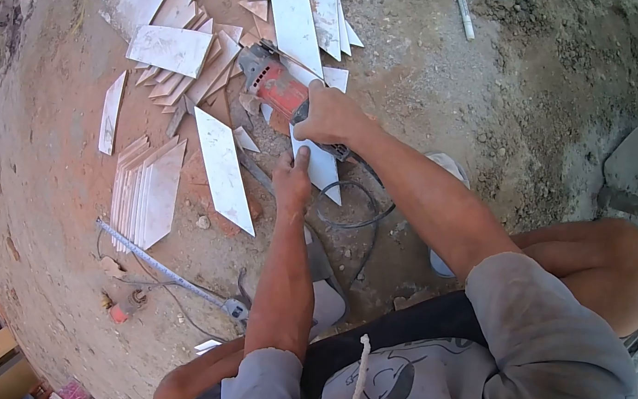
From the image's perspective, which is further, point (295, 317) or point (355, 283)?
point (355, 283)

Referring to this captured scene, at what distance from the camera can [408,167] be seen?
31.8 centimetres

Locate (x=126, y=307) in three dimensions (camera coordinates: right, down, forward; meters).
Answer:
(-0.616, 0.352, 0.714)

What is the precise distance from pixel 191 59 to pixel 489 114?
0.576 m

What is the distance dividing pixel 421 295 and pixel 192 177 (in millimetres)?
551

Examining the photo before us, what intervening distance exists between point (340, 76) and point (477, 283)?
1.360ft

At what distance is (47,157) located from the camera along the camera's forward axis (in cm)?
74.2

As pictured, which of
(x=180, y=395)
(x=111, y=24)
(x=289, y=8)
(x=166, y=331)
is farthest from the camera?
(x=166, y=331)

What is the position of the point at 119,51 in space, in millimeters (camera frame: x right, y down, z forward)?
(-544, -413, 560)

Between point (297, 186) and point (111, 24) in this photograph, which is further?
point (111, 24)

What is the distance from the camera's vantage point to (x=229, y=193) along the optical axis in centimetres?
54.1

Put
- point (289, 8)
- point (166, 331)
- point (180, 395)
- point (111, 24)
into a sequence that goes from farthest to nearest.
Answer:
point (166, 331) → point (111, 24) → point (289, 8) → point (180, 395)

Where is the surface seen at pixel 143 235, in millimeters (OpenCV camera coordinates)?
(-451, 94, 631)

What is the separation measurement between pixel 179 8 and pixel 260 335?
0.685m

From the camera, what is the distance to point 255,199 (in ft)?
1.952

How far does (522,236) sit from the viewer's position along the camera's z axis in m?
0.334

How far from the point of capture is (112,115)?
0.622m

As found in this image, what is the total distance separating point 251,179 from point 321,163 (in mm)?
174

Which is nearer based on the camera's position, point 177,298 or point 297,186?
point 297,186

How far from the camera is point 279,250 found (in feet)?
1.294

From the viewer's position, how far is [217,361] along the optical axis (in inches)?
14.20

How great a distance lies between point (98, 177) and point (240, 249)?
0.545 meters

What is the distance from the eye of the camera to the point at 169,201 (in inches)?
24.82
